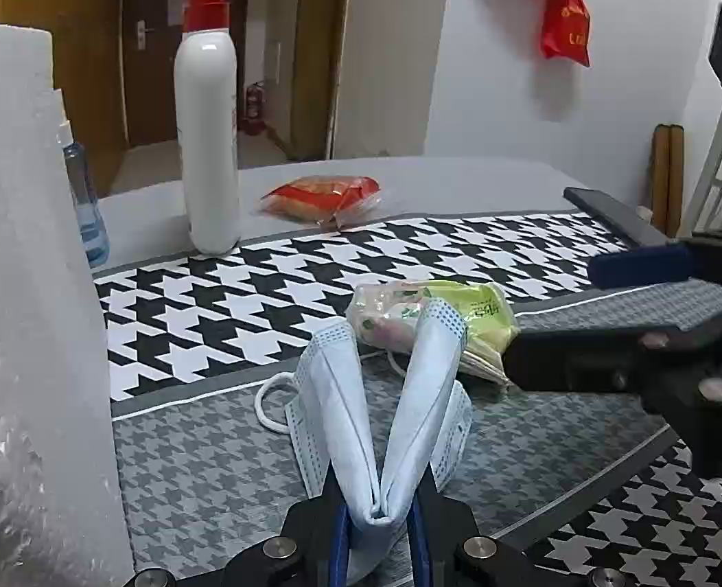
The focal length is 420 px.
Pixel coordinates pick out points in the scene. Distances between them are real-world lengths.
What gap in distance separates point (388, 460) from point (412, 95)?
1435 mm

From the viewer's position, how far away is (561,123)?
4.760ft

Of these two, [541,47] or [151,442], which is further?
[541,47]

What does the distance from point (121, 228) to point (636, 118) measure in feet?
6.883

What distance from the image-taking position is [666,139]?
1.681 m

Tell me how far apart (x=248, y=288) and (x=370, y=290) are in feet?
0.268

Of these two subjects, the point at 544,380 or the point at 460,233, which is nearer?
the point at 544,380

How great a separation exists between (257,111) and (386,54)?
2.214 meters

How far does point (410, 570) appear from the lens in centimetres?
11.9

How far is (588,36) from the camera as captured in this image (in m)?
1.133

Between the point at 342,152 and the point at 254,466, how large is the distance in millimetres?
1973

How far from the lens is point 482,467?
0.507 ft

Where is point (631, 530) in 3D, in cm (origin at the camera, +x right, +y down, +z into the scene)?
(11.3, 9.4, 12.8)

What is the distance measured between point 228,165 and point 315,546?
0.228m

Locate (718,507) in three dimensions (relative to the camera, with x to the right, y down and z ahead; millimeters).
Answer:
(177, 97, 131)

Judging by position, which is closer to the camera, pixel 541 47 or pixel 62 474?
pixel 62 474

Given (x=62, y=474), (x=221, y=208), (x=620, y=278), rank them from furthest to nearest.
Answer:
(x=221, y=208)
(x=620, y=278)
(x=62, y=474)

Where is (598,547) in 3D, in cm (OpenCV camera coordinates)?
(9.3, 9.6, 12.3)

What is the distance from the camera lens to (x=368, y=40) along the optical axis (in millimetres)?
1532

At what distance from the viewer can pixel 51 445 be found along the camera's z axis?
3.12 inches

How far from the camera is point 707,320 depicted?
78mm

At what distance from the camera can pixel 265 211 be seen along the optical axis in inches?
13.01

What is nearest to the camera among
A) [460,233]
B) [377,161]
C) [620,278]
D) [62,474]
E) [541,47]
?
[62,474]
